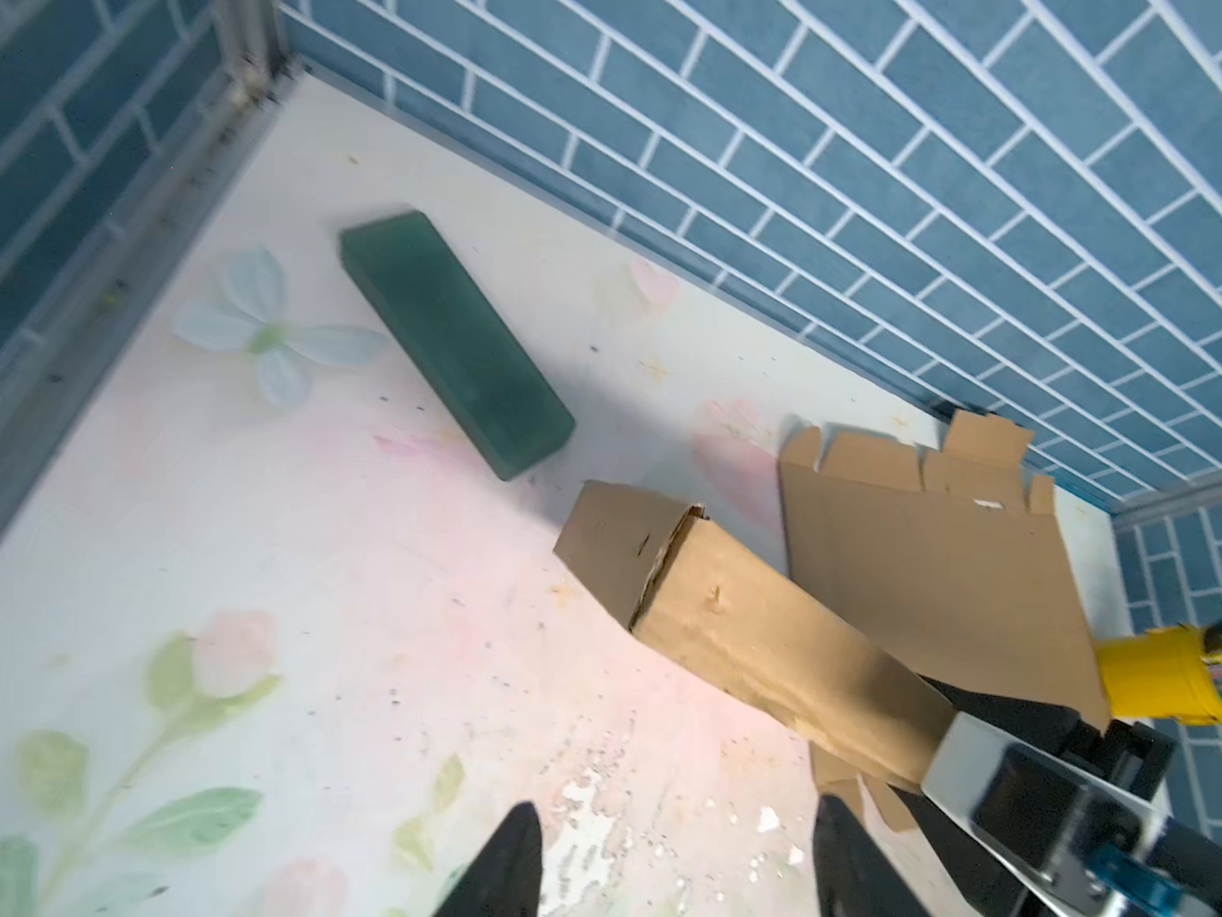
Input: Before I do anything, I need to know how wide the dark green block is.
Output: That'd be about 7.1 centimetres.
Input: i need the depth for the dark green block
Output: Somewhere near 38.7 centimetres.
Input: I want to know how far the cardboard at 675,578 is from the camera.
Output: That's 19.0 centimetres.
